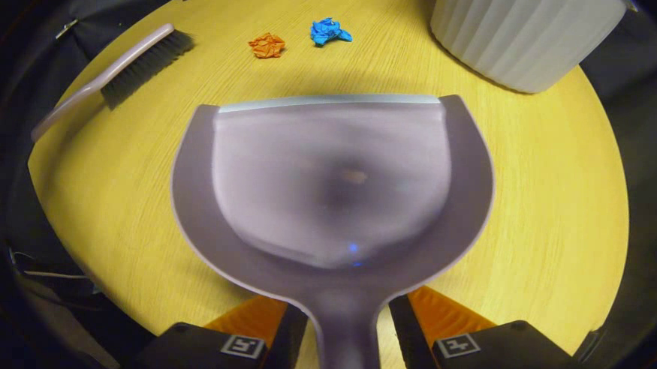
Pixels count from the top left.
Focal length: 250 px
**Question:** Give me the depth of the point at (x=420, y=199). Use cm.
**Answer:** Approx. 15.9 cm

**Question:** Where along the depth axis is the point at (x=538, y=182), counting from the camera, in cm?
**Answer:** Approx. 15.6 cm

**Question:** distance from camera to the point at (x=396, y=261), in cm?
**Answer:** Approx. 14.2 cm

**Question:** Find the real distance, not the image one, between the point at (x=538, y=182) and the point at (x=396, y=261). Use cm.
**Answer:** Approx. 15.7 cm

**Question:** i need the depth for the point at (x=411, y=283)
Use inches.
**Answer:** Approx. 4.3 in

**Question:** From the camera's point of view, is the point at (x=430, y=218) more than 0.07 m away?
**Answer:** Yes

